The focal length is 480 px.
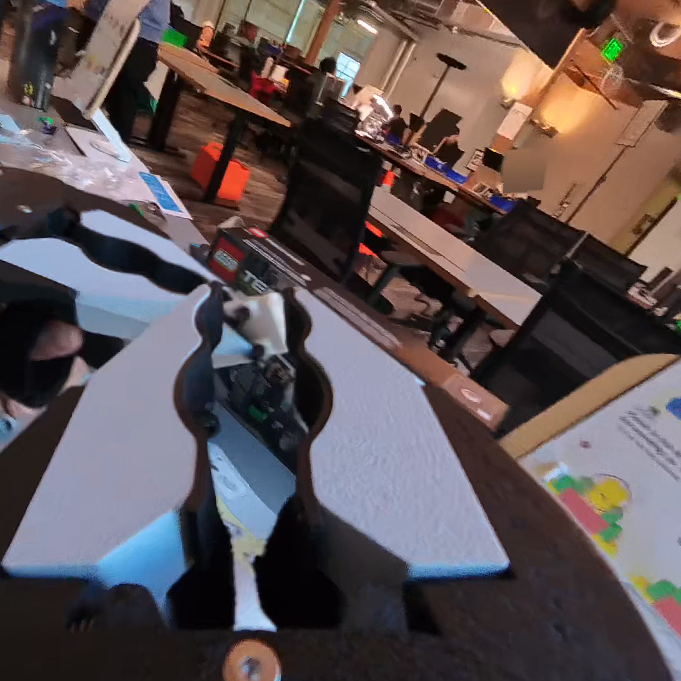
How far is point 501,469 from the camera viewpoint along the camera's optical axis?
82 mm

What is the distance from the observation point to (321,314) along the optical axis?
11.9 cm

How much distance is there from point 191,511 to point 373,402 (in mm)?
40

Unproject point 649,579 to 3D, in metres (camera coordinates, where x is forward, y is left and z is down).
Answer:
(0.372, -0.206, 0.165)

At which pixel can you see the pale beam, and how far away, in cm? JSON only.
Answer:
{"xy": [260, 320], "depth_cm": 17.4}

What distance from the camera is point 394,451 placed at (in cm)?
8.3

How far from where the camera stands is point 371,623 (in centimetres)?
5.8

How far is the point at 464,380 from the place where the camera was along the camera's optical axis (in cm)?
50.5

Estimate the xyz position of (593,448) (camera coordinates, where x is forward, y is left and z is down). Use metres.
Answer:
(0.429, -0.198, 0.089)

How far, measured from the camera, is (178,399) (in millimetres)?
88

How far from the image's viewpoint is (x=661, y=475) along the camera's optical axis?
40.3cm

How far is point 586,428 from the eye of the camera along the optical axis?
1.443 ft
